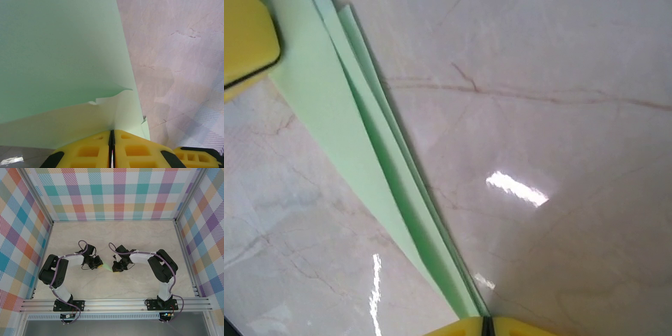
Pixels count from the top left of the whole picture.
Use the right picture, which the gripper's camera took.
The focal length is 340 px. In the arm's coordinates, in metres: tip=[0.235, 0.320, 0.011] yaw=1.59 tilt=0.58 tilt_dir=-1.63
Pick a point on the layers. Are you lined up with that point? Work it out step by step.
Layers: pixel (376, 171)
Spot straight below the gripper: (493, 328)
Offset right in the picture ≈ -0.038 m
Offset up in the picture ≈ 0.040 m
Picture right, in the arm's axes = (cos(yaw), sin(yaw)) = (cos(1.59), sin(1.59)) = (-0.019, 1.000)
Picture up, in the arm's axes = (-sin(yaw), cos(yaw)) = (-1.000, -0.019)
Move = offset right * picture right + offset up * picture up = -0.038 * (-0.019, 1.000) + 0.040 * (-1.000, -0.019) = (-0.039, -0.039) m
New position = tip + move = (0.235, 0.320) + (-0.039, -0.039) = (0.196, 0.281) m
Distance to move = sqrt((-0.039)^2 + (-0.039)^2) = 0.055 m
Lined up (within 0.02 m)? 0.055 >= 0.02, so no
